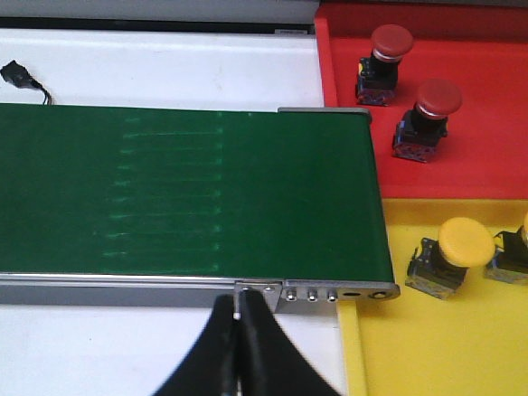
Query: If the image is split into two equal columns numbered 0 and 1 from the right, which holds the yellow button at [466, 243], column 0 or column 1?
Options: column 1 | column 0
Result: column 0
Query: Which answer, right or left, is the mistaken side of the gripper where the red button at [392, 40] sits in the camera view?
Options: left | right
Result: left
Query: Which side of the image is free of the yellow button at [466, 243], left or right?
Options: left | right
Result: left
